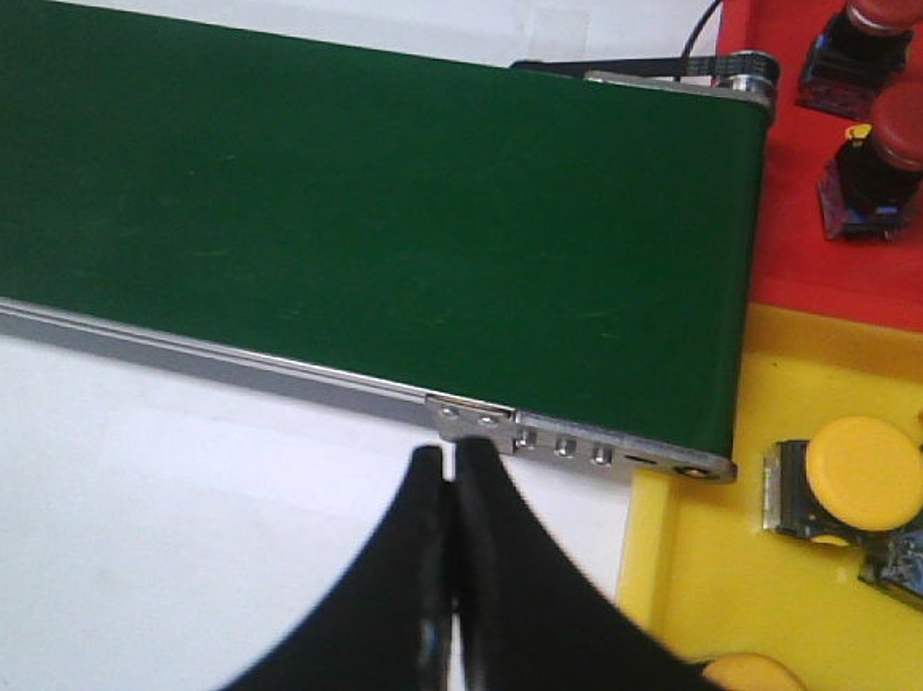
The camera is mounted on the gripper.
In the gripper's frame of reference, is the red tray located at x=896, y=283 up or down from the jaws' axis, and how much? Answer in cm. down 5.3 cm
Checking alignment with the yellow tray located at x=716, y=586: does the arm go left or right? right
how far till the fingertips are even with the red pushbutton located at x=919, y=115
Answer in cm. roughly 20.6 cm
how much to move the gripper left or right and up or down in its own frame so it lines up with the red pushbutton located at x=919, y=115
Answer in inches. right 7.1 in, up 1.1 in
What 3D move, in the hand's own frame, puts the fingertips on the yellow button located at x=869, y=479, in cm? right 13.5 cm, down 7.6 cm, forward 11.8 cm
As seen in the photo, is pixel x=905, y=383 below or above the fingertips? above
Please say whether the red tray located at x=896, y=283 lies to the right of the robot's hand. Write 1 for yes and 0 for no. 1
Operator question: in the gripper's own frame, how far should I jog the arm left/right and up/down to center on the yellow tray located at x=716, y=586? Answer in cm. right 10.6 cm, down 15.3 cm
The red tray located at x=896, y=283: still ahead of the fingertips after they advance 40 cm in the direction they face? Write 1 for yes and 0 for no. 0
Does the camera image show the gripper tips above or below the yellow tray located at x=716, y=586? above
